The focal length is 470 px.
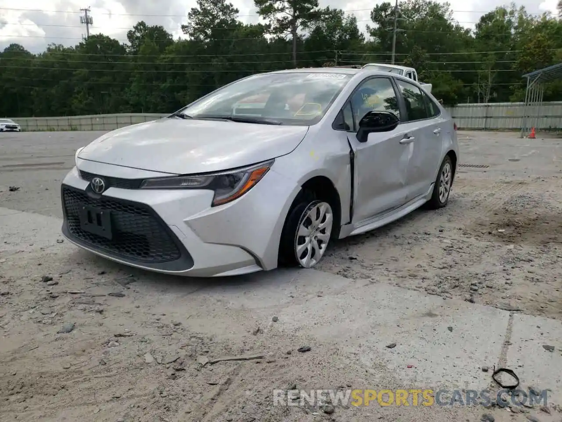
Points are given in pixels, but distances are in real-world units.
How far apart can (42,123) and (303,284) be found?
5767cm

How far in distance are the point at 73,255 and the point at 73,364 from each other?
68.3 inches

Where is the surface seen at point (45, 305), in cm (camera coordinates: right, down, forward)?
(-151, 61, 303)

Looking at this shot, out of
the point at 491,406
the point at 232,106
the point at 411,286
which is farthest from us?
the point at 232,106

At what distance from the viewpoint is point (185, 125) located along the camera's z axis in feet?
12.8

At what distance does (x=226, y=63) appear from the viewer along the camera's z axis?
61.8 metres

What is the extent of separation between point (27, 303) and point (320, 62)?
58377 millimetres

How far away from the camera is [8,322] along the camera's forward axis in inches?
111

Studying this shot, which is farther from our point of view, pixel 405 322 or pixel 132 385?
pixel 405 322

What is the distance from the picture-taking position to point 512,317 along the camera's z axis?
299 cm

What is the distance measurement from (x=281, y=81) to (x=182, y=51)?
2583 inches

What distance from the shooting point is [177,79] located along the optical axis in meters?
69.4

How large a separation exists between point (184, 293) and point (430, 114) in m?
3.67

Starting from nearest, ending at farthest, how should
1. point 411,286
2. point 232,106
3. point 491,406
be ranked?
point 491,406 < point 411,286 < point 232,106

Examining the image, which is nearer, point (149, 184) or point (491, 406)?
point (491, 406)

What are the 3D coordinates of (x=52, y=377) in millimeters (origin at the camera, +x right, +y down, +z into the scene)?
(-1107, 806, 2293)

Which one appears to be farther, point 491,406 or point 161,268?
point 161,268

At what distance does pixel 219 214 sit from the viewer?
9.93 feet

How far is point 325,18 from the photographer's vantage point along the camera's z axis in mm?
55750

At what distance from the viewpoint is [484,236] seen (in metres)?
4.82

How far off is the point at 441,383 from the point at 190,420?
1199 mm

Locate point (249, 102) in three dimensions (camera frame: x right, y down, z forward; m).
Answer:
(-0.28, -0.97, 4.25)

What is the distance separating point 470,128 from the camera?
3738cm
